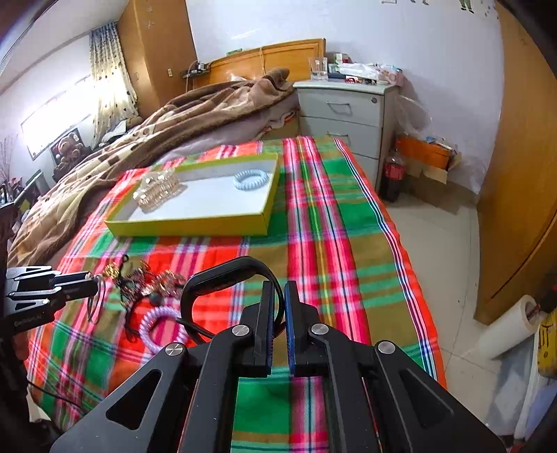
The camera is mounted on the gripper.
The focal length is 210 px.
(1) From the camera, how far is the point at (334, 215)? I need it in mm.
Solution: about 253 millimetres
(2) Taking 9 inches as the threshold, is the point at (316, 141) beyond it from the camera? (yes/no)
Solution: yes
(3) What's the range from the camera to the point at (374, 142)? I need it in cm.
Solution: about 76.1 centimetres
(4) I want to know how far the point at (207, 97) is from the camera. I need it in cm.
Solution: about 118.2 centimetres
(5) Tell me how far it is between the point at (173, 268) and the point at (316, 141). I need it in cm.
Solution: about 36.3 centimetres
